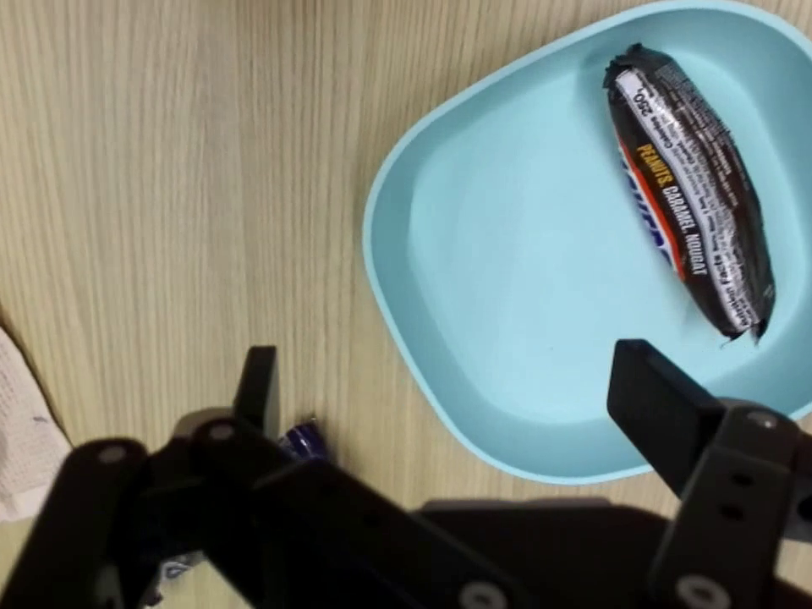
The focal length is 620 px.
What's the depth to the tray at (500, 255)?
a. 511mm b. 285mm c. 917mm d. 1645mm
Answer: b. 285mm
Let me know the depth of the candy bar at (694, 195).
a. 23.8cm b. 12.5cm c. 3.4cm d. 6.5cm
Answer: a. 23.8cm
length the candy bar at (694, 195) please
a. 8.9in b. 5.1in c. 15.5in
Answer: b. 5.1in
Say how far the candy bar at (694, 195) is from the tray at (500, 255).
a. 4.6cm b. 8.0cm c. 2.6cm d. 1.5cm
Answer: b. 8.0cm
